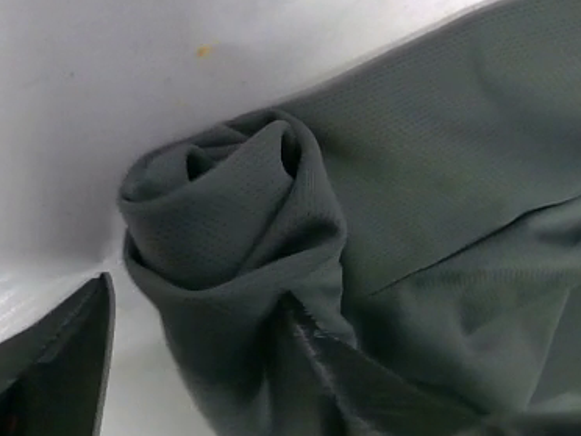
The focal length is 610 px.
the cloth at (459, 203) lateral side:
Right.
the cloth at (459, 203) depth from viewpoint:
0.179 m.
